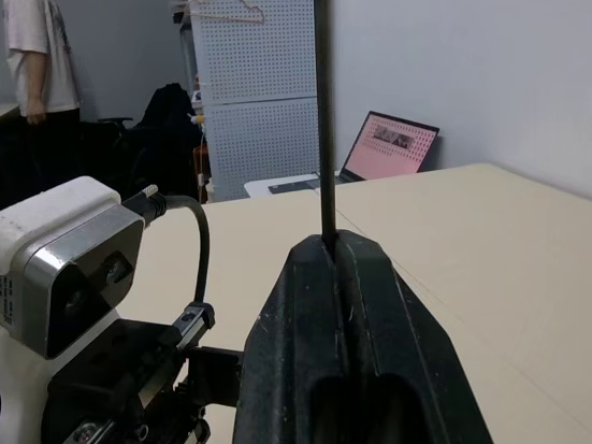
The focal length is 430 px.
Compute the norm of the vector from pixel 96,252 to pixel 43,291. (in mm) Number only.

17

How far away does pixel 100,431 sit from the point where this was shot in mm? Number only.

126

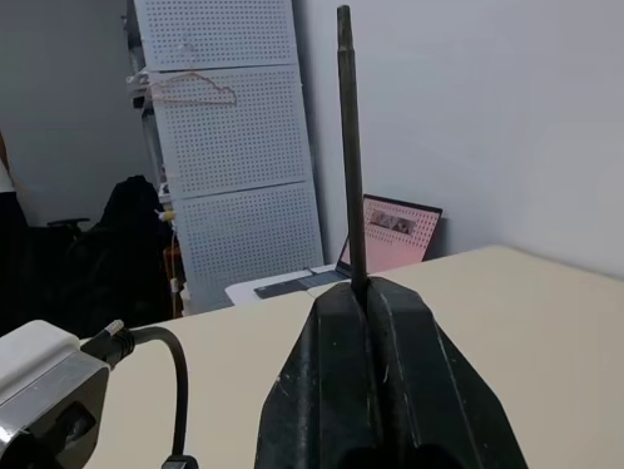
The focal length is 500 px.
Compute the norm of the vector from pixel 338,291 to pixel 464,207. (in mm) Number only.

929

How far away does pixel 191,255 sit from the point where this was shot in mm? Number only.

1479

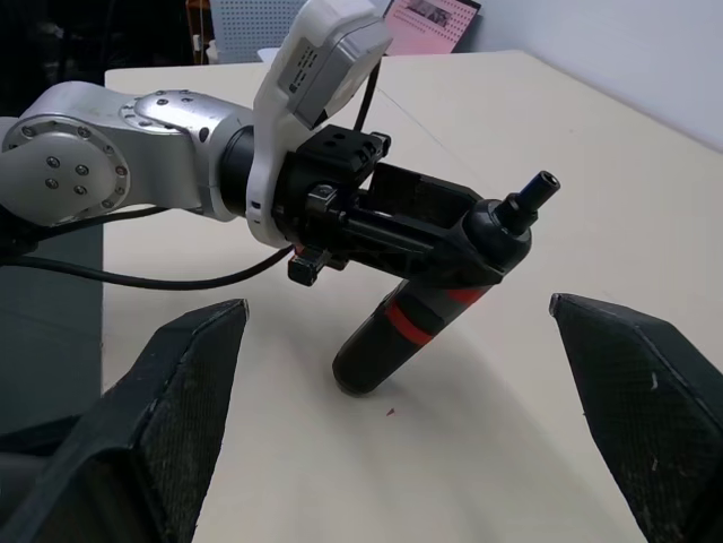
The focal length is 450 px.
Compute the norm of the vector from pixel 184,108 to pixel 411,114. (in mm) Number only.

433

How far away does pixel 184,108 sit from the point where this was shot in mm? Number only.

224

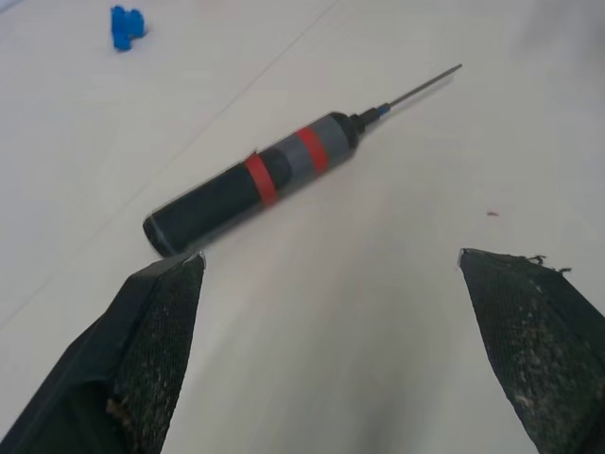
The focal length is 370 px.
Compute the norm of the vector from pixel 549,297 to pixel 332,117. (in mm) Number only.

206

How far away does pixel 250,76 sit from the point where this was shot in mm? Number only.

346

